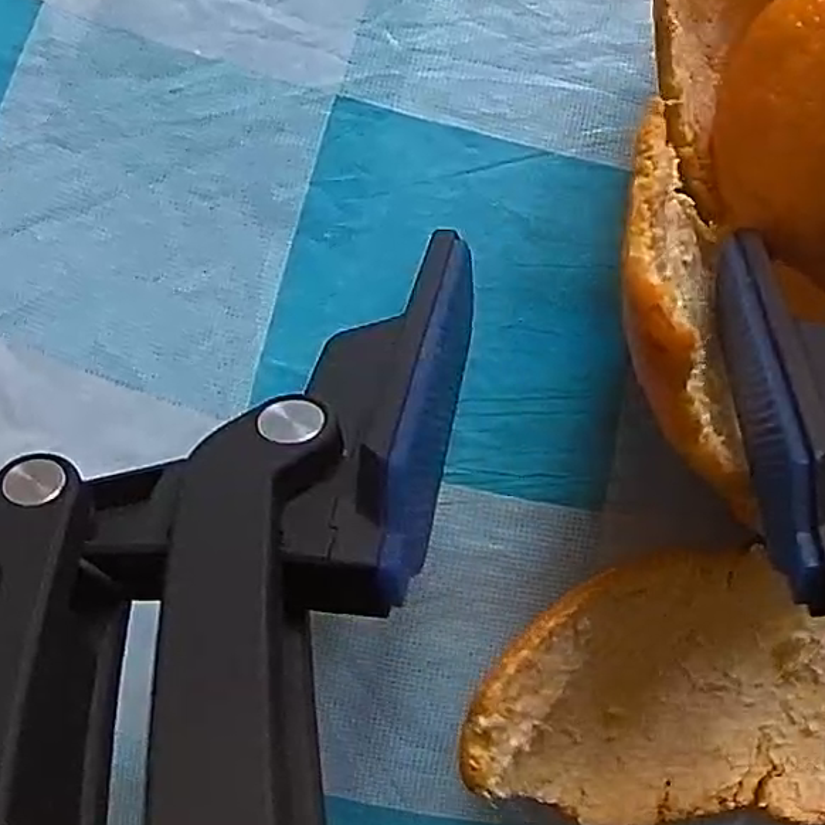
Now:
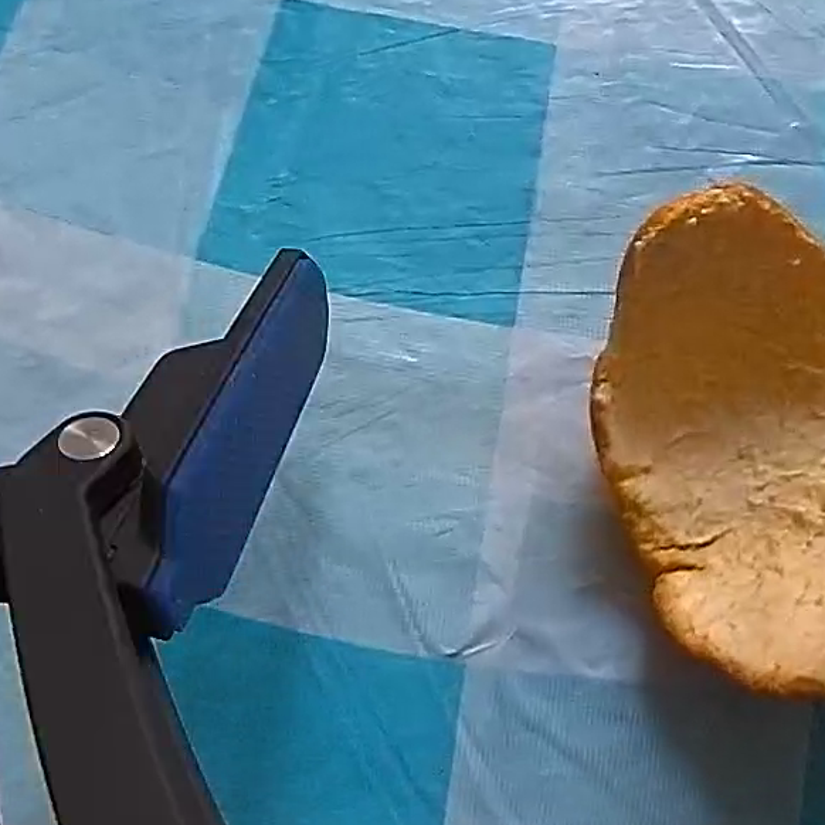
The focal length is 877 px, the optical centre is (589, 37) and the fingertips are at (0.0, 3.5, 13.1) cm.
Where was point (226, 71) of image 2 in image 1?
[268, 191]
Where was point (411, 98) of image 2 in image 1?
[495, 240]
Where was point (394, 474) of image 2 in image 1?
[474, 661]
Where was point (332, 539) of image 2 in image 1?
[408, 724]
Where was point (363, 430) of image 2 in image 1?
[445, 618]
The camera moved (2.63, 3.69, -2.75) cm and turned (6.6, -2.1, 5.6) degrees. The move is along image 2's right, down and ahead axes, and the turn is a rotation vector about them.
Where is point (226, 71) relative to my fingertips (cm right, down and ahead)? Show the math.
Same point in image 1: (268, 191)
Lens distortion: large, but it mostly cancels out here
Without the rotation = (268, 191) rotated by (-6.6, 2.1, -5.6) degrees = (317, 325)
Parallax in y = 325 - 71 = 254 px
Pixels from centre = 325 - 37 = 288 px
Depth = (focal length * move down - pixels from centre * move ahead) / parallax = (877 * 3.69 - 288 * (-2.75)) / 254 = (3236.13 - (-792)) / 254 = 4028.13 / 254 = 15.9 cm
Right of the camera: about -7.0 cm
Down from the camera: about 0.7 cm
From the fingertips = (right, down, depth) - fingertips = (-7.0, 0.7, 15.9) - (0.0, 3.5, 13.1) = (-7.0, -2.8, 2.8) cm
Between the fingers? no
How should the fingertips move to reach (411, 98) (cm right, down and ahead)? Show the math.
Same point in image 1: (495, 240)
Lens distortion: small
Without the rotation = (495, 240) rotated by (-6.6, 2.1, -5.6) degrees = (551, 356)
Parallax in y = 356 - 98 = 258 px
Pixels from centre = 356 - 37 = 319 px
Depth = (focal length * move down - pixels from centre * move ahead) / parallax = (877 * 3.69 - 319 * (-2.75)) / 258 = (3236.13 - (-877.25)) / 258 = 4113.38 / 258 = 15.9 cm
Right of the camera = (x - centre x) * depth / focal length = (411 - 589) * 15.9 / 877 = -3.2 cm
Down from the camera = (y - centre y) * depth / focal length = (98 - 37) * 15.9 / 877 = 1.1 cm
From the fingertips = (right, down, depth) - fingertips = (-3.2, 1.1, 15.9) - (0.0, 3.5, 13.1) = (-3.2, -2.4, 2.8) cm
Between the fingers? no
